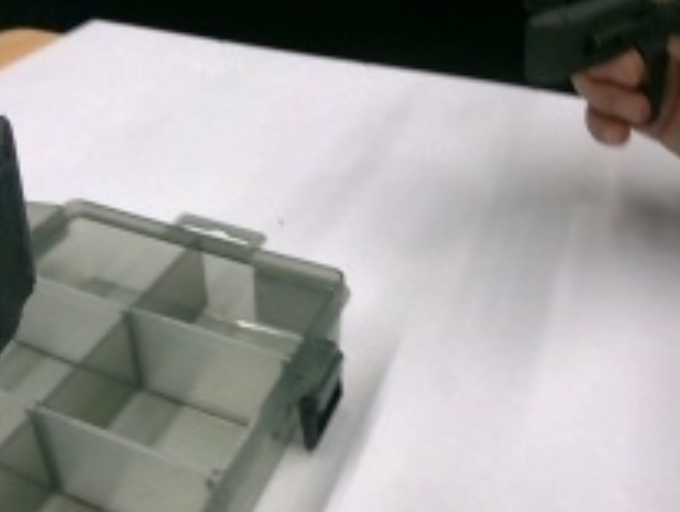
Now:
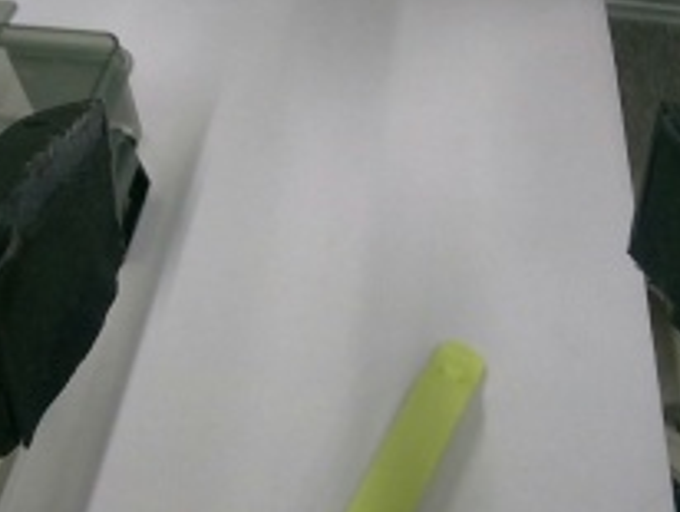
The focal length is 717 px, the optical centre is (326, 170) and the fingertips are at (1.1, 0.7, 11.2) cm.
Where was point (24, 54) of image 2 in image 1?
[266, 274]
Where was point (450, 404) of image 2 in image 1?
out of view
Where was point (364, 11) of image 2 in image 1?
[529, 288]
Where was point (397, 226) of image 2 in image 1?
[547, 473]
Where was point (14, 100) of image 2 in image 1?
[243, 307]
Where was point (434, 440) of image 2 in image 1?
out of view
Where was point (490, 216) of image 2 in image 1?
[632, 482]
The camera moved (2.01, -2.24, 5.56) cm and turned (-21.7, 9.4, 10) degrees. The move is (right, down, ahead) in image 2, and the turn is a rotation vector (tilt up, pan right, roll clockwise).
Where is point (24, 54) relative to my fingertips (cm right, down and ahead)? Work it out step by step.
Match in image 1: (266, 274)
Lens distortion: small
Corrected for the turn = (266, 274) rotated by (21.7, -9.4, -10) degrees = (138, 19)
Shift in x = 138 − 24 = 114 px
Pixels from centre = 138 − 326 = -188 px
Depth = (focal length × move right − pixels from centre × move ahead) / shift = (717 × 2.01 − (-188) × 5.56) / 114 = (1441.17 − (-1045.28)) / 114 = 2486.45 / 114 = 21.8 cm
Right of the camera = (x − centre x) × depth / focal length = (24 − 326) × 21.8 / 717 = -9.2 cm
Down from the camera = (y − centre y) × depth / focal length = (54 − 170) × 21.8 / 717 = -3.5 cm
Offset = (right, down, depth) − fingertips = (-9.2, -3.5, 21.8) − (1.1, 0.7, 11.2) = (-10.3, -4.2, 10.6) cm
Would the fingertips close on that exact spot? no
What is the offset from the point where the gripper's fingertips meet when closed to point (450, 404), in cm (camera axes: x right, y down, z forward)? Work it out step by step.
Match in image 1: out of view, so can't triangulate
Depth ≈ 17.6 cm
Right of the camera = (x − centre x) × depth / focal length = (450 − 326) × 17.6 / 717 = 3.0 cm
Down from the camera = (y − centre y) × depth / focal length = (404 − 170) × 17.6 / 717 = 5.7 cm
Offset = (right, down, depth) − fingertips = (3.0, 5.7, 17.6) − (1.1, 0.7, 11.2) = (1.9, 5.0, 6.4) cm
Would the fingertips close on that exact spot? no
